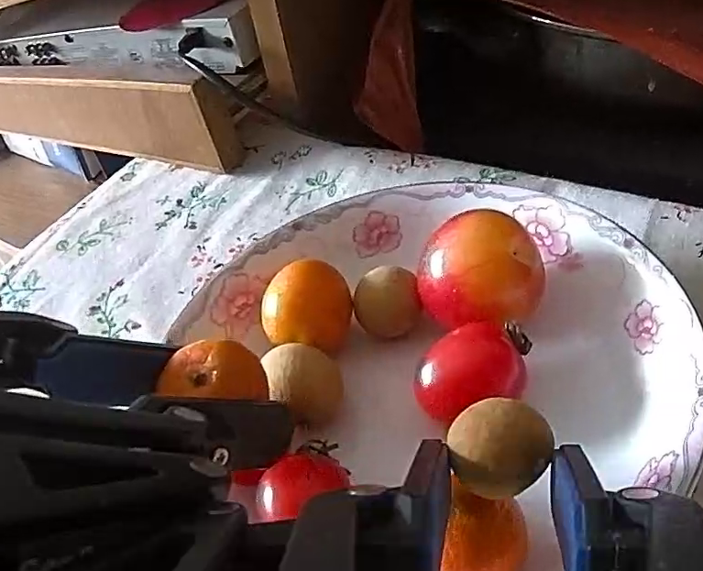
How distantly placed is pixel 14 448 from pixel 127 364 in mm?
91

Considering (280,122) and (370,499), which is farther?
(280,122)

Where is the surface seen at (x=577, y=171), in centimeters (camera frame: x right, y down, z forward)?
(11.8, -6.1, 34.3)

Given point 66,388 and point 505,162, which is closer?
point 66,388

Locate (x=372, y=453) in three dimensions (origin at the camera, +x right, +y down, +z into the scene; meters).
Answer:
(0.006, 0.054, 0.218)

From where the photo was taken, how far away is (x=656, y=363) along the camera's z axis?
7.73 inches

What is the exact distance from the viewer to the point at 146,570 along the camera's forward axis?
84 mm

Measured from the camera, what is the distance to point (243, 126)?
0.398 metres

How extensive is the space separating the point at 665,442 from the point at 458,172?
184 mm

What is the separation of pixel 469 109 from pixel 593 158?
0.264 ft

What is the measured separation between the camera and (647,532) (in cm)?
8.8

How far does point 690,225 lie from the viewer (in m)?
0.258

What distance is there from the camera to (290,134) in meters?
0.387

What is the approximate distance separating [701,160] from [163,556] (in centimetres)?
33.4

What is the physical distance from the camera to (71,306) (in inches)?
12.59

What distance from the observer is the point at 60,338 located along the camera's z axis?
0.552 ft

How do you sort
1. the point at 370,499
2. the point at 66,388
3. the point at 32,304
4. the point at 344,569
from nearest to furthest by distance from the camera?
the point at 344,569, the point at 370,499, the point at 66,388, the point at 32,304

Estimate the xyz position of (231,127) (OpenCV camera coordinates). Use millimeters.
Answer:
(-68, -85, 365)

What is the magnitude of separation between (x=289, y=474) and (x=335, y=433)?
1.51 inches

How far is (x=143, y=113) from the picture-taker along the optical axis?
376 millimetres

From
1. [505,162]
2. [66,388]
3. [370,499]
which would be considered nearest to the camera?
[370,499]

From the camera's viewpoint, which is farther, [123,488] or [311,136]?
[311,136]

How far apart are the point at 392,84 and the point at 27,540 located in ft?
1.093
